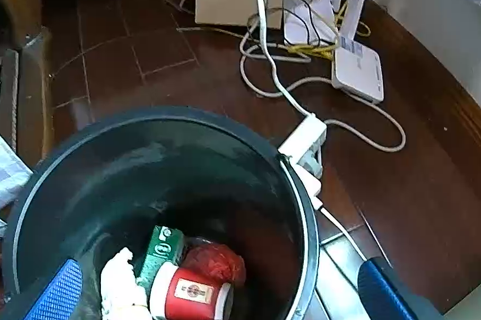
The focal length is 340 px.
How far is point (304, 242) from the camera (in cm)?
22.5
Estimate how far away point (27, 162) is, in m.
0.454
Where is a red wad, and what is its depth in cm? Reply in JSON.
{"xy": [216, 261], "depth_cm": 41.7}
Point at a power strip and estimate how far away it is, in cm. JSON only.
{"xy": [304, 142], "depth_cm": 48.1}
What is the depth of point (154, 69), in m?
0.675
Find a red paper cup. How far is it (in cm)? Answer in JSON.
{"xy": [191, 295], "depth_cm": 34.7}
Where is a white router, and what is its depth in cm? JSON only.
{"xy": [358, 72], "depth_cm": 60.6}
